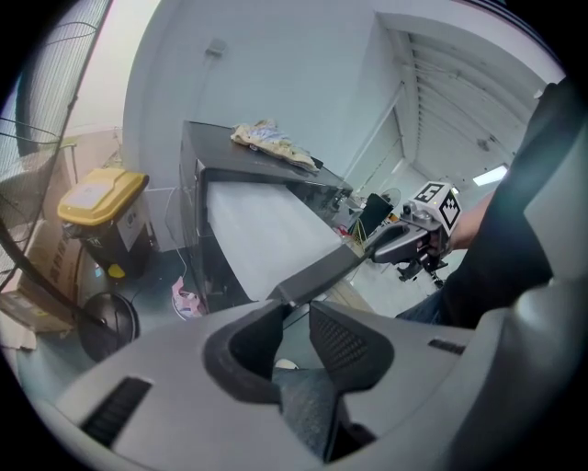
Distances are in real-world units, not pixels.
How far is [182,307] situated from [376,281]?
274.1cm

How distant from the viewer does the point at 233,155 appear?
0.248m

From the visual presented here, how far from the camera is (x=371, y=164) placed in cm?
273.8

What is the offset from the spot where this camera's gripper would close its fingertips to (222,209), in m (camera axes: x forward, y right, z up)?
(0.077, -0.111, 0.090)

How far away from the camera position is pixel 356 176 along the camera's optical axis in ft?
8.968

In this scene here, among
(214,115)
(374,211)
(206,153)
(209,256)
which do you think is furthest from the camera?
(374,211)

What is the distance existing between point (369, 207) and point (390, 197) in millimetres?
1327

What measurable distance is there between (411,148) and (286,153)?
512.8 centimetres

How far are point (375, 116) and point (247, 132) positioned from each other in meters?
1.968

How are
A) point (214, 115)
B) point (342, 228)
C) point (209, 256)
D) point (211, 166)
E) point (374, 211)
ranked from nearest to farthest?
point (211, 166) < point (209, 256) < point (214, 115) < point (342, 228) < point (374, 211)

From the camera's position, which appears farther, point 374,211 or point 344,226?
point 374,211

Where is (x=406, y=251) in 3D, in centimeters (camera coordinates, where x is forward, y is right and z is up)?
(19.3, 18.9, -2.9)

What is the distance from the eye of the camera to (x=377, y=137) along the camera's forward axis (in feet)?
6.594

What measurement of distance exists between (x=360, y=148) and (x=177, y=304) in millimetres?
2511

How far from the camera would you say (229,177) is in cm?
20.4

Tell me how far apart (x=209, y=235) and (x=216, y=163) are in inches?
5.56

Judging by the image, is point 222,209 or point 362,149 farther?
point 362,149

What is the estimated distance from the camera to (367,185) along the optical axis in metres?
3.583

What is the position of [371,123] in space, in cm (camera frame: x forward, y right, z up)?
(140.7, 104.3, 148.3)

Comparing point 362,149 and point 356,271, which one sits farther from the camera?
point 356,271

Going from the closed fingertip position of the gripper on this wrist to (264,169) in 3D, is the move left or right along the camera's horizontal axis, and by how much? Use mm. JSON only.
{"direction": "left", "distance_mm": 66}

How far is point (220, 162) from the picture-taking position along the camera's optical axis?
0.200 meters

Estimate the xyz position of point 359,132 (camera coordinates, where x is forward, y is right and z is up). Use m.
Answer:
(1.408, 0.831, 1.292)

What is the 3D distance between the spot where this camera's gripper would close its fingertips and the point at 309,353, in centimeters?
94.5

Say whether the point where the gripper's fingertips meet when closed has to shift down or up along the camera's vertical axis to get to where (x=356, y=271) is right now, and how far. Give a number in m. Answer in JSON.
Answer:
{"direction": "down", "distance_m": 0.584}

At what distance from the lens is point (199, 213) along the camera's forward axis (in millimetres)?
219

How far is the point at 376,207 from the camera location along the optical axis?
257.3 cm
